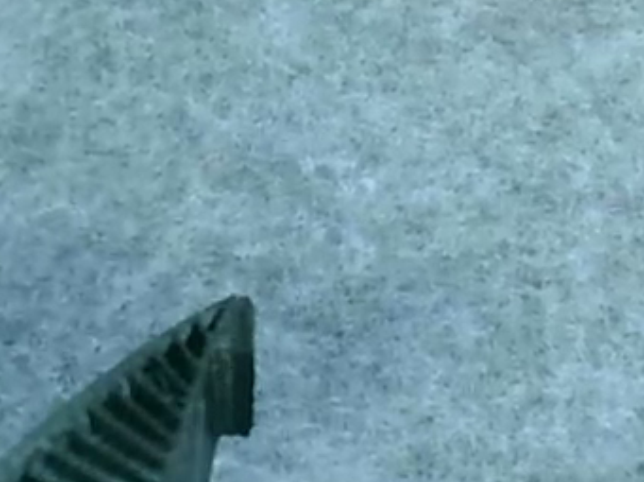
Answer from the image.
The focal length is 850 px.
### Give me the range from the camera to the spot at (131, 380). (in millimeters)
103 millimeters

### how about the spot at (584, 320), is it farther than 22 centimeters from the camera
No

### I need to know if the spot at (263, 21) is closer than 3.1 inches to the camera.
No

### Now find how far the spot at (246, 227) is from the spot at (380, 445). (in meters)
0.048 meters

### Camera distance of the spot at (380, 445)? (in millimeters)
161 millimeters

